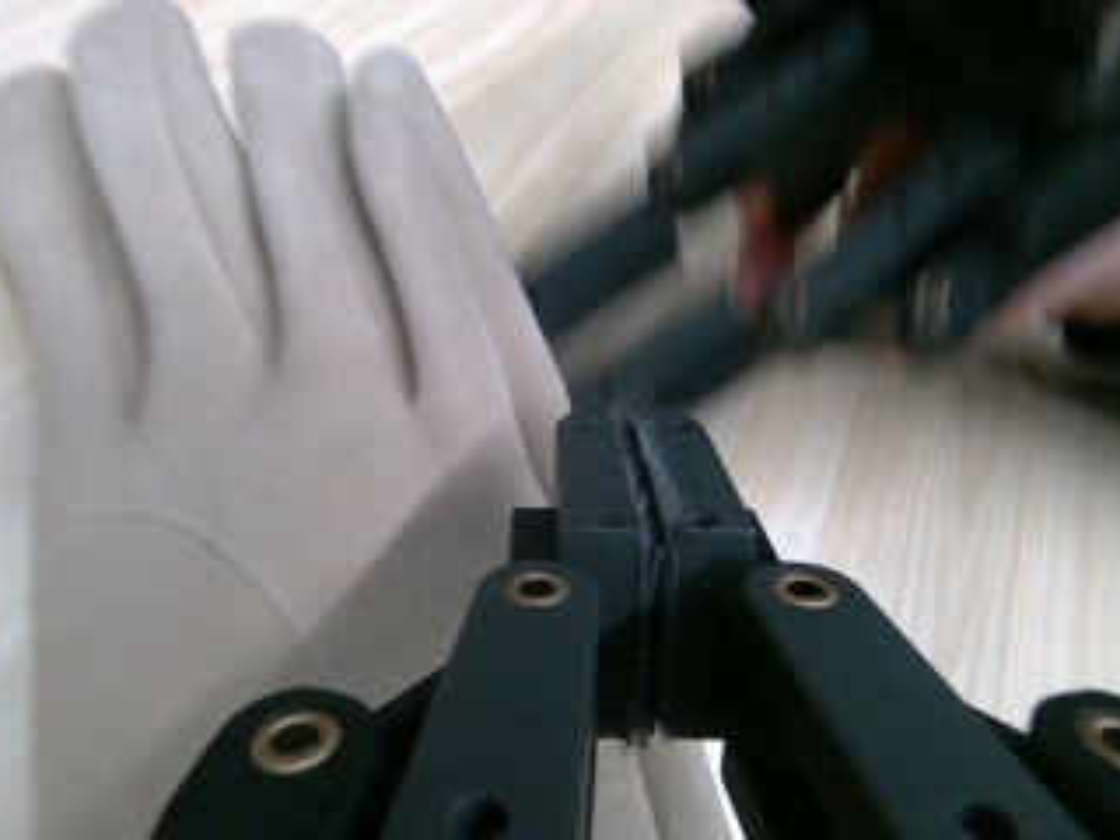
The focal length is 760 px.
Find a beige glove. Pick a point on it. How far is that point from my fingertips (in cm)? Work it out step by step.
Where the fingertips would meet: at (621, 470), depth ≈ 11.4 cm
Beige glove: at (306, 397), depth ≈ 13.1 cm
Ahead = object depth - fingertip depth = 13.1 - 11.4 = 1.7 cm
Right of the fingertips ≈ -5.3 cm
Down from the fingertips ≈ -1.1 cm
Distance = sqrt(ahead^2 + right^2 + down^2) = sqrt(1.7^2 + (-5.3)^2 + (-1.1)^2) = 5.7 cm
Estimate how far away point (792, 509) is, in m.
0.187
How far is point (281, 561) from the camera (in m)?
0.115
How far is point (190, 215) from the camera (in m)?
0.147
